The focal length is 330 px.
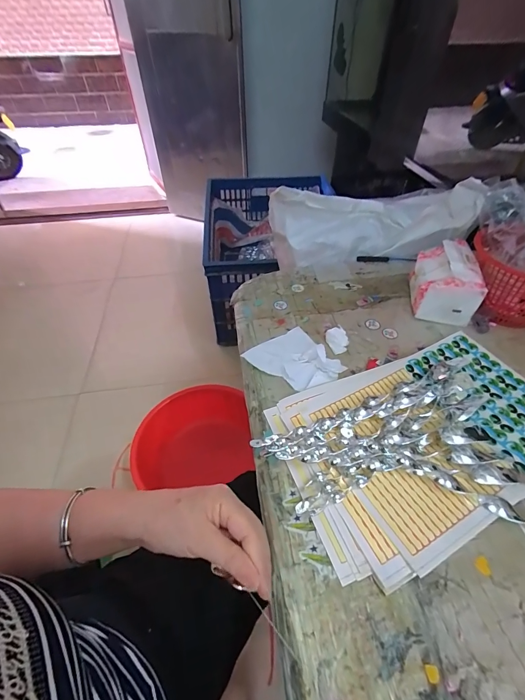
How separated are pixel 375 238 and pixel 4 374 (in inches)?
63.56

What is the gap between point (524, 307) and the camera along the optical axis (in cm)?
55.3

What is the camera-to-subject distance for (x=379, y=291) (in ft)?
2.20

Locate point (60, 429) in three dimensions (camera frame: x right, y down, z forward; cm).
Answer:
(-83.5, 32.6, 135.7)

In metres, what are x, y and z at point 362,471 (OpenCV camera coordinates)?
(0.121, 0.147, 0.398)

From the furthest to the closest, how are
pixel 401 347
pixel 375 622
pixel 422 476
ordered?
pixel 401 347 > pixel 422 476 > pixel 375 622

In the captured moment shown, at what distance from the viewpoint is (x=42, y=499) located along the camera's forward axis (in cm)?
30.3

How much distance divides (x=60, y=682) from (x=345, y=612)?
242 mm

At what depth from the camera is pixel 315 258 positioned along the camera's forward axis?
74.5cm

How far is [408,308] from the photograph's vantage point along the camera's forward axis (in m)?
0.64

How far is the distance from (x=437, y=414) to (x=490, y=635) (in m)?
0.23

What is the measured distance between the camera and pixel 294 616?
32.1 centimetres

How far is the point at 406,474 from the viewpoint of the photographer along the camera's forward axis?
0.40 m

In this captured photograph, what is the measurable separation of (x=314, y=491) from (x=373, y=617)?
123 millimetres

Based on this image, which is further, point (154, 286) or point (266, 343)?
point (154, 286)

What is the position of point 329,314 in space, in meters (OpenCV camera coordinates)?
(0.127, -0.070, 0.626)

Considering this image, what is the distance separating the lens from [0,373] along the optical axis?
1.45 metres

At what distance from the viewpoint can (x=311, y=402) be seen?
472 millimetres

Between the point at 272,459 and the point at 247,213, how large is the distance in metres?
1.85

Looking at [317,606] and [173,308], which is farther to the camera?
[173,308]

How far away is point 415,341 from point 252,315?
294 mm

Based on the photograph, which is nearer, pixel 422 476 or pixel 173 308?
pixel 422 476

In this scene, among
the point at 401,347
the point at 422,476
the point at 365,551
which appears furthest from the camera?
the point at 401,347
